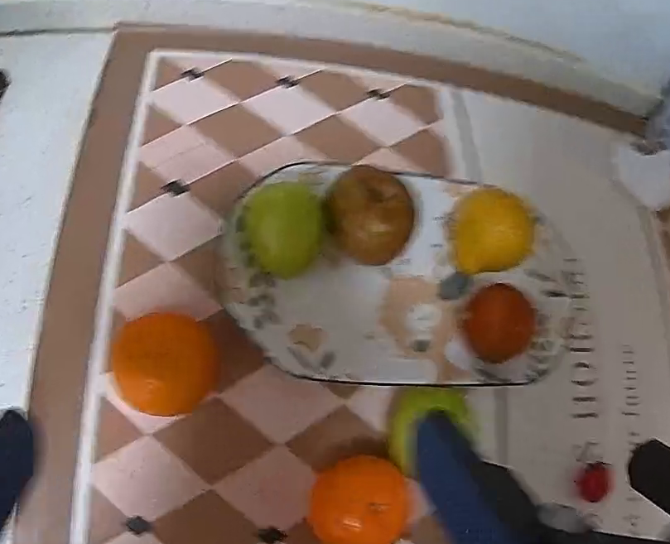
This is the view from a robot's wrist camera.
1. Report the depth value at the surface at column 174, row 61.
A) 0.229 m B) 0.414 m C) 0.749 m
B)
2. Give me the range from the camera to the surface at column 186, row 493.
A) 0.289 m B) 0.094 m C) 0.165 m
A)
3. Tell me the depth offset from the surface at column 175, row 434 to the surface at column 587, row 467.
A) 0.052 m B) 0.018 m C) 0.030 m D) 0.090 m
A)
4. how far is the surface at column 186, row 493 from the surface at column 506, row 413 in real life
A) 0.401 m B) 0.238 m
B)
5. Is the surface at column 506, row 413 more remote from the camera than the surface at column 155, row 387?
A) No B) Yes
B)
6. Not the pixel distance, the real one: how far is the surface at column 174, row 61 from the surface at column 587, row 467?
A) 0.250 m B) 0.495 m
B)
7. Estimate how far from the lens the surface at column 374, row 190 is.
A) 0.488 m B) 0.328 m
B)
